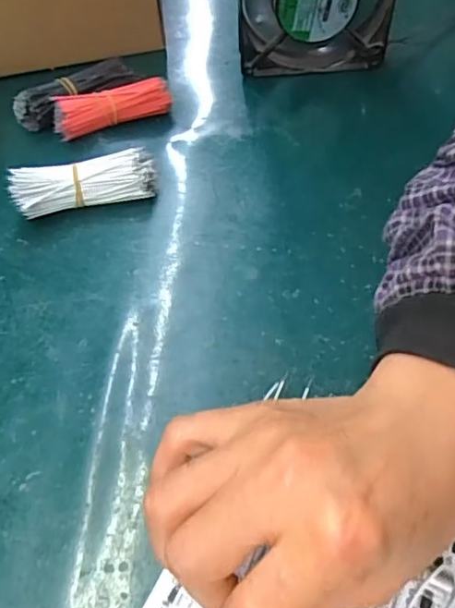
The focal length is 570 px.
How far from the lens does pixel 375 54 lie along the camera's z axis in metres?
0.475

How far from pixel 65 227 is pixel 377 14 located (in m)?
0.298

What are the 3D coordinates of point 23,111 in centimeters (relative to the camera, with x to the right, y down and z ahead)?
(-16.4, -15.5, 44.4)

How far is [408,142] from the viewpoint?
42.8cm

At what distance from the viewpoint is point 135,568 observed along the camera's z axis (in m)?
0.254

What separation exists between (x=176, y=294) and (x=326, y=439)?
0.165 meters

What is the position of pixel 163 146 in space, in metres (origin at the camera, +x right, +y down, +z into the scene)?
(-0.050, -0.122, 0.436)

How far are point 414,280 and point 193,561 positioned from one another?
0.513 ft

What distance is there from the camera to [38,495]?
273 mm

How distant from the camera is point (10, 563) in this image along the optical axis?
255 mm

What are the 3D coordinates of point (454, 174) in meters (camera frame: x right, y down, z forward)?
(0.128, -0.074, 0.332)

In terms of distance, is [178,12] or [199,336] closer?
[199,336]

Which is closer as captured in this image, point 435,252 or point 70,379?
point 435,252

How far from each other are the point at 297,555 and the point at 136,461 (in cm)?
12.1

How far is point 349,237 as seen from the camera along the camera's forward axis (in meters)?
0.370

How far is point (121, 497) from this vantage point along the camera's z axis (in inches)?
10.74

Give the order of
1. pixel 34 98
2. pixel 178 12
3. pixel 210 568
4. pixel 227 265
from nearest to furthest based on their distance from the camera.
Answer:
pixel 210 568
pixel 227 265
pixel 34 98
pixel 178 12

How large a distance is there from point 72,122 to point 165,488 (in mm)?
317

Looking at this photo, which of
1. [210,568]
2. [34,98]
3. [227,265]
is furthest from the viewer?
[34,98]

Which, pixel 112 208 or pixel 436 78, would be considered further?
pixel 436 78

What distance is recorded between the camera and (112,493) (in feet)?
0.898

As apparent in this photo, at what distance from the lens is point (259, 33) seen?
1.520 ft

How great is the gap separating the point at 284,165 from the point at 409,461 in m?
0.261
